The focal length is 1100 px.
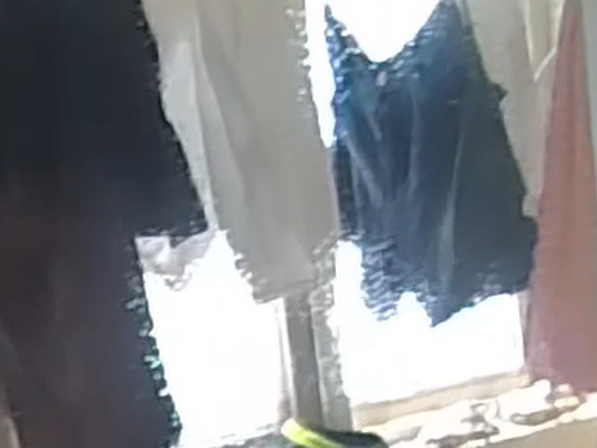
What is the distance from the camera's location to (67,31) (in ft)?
4.04

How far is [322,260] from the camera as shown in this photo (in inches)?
52.91

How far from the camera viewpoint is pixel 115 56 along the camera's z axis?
1.23 meters

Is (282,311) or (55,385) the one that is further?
(282,311)

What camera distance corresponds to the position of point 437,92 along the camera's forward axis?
1347mm

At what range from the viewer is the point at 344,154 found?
154.5 centimetres

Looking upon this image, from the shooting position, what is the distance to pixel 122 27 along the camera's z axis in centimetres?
122.3

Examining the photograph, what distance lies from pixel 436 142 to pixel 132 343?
43.9 cm

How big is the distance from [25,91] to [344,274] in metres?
0.80

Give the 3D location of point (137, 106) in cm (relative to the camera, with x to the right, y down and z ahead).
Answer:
(-17.3, -12.8, 122.7)

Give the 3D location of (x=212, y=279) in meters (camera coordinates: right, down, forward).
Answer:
(-0.143, 0.093, 1.900)

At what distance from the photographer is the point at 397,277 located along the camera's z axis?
1482 millimetres

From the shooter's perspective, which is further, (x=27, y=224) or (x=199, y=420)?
(x=199, y=420)

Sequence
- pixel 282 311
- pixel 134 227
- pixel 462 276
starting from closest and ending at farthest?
pixel 134 227 → pixel 462 276 → pixel 282 311

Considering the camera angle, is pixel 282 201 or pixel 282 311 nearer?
pixel 282 201

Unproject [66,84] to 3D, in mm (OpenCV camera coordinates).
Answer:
(-251, -152, 1242)

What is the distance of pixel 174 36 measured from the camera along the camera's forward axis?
136.4 cm

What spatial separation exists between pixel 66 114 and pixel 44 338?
254 millimetres

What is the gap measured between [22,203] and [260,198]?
263mm

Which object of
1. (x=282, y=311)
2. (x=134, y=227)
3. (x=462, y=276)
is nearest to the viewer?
(x=134, y=227)

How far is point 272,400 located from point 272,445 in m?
0.10

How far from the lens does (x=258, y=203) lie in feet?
4.33

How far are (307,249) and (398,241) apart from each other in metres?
0.22
